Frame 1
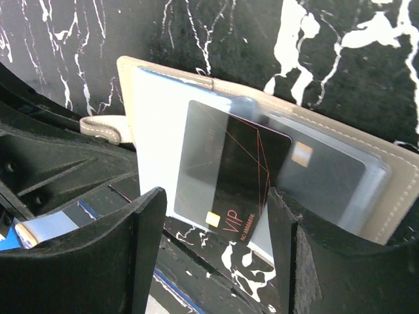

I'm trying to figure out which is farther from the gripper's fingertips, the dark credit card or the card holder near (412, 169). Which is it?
The card holder.
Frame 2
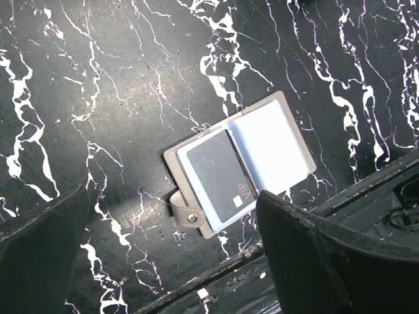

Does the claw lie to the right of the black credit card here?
Nope.
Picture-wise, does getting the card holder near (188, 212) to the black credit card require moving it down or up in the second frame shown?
Up.
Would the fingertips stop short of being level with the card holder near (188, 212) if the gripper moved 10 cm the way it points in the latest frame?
Nope.
